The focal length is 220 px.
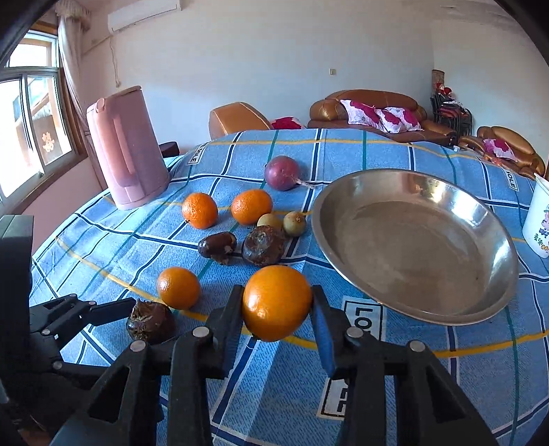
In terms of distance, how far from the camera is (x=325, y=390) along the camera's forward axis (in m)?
0.102

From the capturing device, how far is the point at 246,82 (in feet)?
6.601

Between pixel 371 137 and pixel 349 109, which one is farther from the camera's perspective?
pixel 349 109

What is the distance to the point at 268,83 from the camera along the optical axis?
209.2 centimetres

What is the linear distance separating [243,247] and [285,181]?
134 mm

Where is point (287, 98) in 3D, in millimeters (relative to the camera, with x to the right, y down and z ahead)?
(149, -1487, 2246)

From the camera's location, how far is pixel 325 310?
89mm

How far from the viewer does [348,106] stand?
2.069 metres

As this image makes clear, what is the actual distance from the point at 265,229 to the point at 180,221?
14.9 centimetres

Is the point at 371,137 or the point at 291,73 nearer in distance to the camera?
the point at 371,137

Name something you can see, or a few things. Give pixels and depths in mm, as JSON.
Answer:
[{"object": "round orange fruit", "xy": [276, 303], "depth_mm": 93}]

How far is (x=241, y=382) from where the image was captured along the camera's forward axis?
11.0 centimetres

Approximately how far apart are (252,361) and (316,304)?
70 mm

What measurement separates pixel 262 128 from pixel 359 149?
0.998 metres

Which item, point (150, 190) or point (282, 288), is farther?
point (150, 190)

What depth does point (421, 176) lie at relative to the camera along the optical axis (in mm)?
243

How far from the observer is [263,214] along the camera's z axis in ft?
0.781

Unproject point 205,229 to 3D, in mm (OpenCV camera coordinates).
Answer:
(-87, 8, 263)
